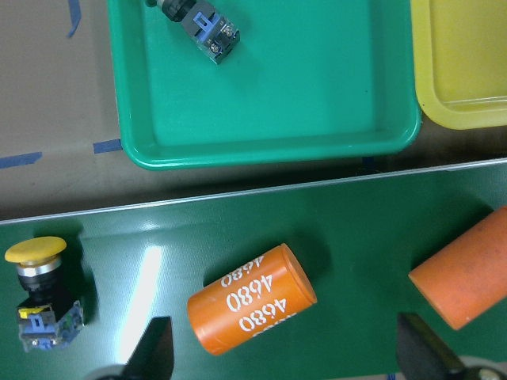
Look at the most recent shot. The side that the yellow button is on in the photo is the left.
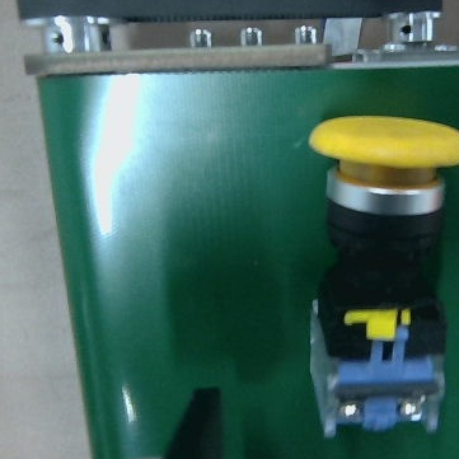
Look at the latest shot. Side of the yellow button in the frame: right.
